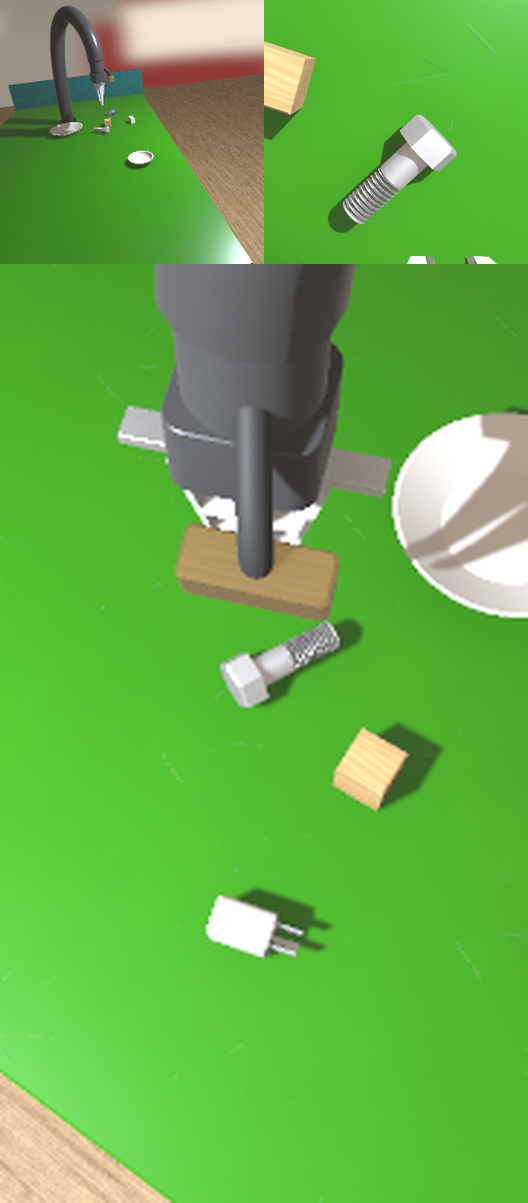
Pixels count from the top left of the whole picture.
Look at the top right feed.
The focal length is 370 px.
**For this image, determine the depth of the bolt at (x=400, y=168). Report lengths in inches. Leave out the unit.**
8.7

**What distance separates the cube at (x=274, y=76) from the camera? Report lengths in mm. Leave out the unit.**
202

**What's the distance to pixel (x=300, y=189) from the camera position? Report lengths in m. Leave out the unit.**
0.249

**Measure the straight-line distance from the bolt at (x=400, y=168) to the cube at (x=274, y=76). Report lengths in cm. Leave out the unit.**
8.8

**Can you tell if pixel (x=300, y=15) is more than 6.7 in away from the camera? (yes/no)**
Yes

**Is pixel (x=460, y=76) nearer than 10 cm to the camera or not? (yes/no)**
No

